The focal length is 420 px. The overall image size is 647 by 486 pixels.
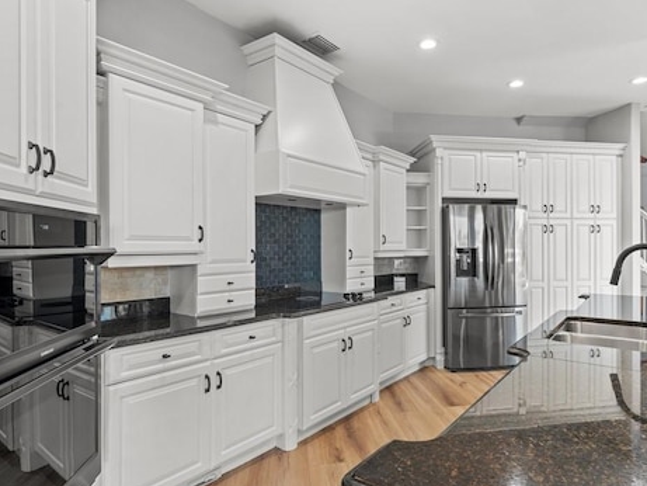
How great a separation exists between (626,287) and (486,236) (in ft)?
6.01

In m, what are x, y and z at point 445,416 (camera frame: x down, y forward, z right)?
(1.33, 3.11, 0.94)

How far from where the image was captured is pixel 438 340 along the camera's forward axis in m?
4.34

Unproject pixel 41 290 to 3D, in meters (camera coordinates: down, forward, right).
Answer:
(0.14, 1.33, -0.84)

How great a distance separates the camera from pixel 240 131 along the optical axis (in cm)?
278

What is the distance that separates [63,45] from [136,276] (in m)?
1.34

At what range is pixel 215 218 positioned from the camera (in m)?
2.61

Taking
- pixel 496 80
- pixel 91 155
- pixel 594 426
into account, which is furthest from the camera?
pixel 496 80

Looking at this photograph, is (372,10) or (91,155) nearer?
(91,155)

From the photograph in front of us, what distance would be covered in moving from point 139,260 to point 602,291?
15.7ft

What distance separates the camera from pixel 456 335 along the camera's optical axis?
14.0 ft

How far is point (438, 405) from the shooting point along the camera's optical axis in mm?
3347

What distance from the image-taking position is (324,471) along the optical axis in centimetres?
240

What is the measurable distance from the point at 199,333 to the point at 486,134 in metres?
4.32

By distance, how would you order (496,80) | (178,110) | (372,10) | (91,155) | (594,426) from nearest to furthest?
(594,426) → (91,155) → (178,110) → (372,10) → (496,80)

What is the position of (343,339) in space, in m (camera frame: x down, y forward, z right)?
(0.70, 3.01, 0.15)

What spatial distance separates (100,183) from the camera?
214 centimetres

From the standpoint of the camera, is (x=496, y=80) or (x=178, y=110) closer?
(x=178, y=110)

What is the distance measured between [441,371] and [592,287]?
202 cm

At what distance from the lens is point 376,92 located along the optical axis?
4370 mm

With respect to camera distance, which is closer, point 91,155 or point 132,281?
point 91,155

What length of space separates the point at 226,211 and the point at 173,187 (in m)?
0.39

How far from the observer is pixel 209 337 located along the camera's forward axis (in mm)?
2232
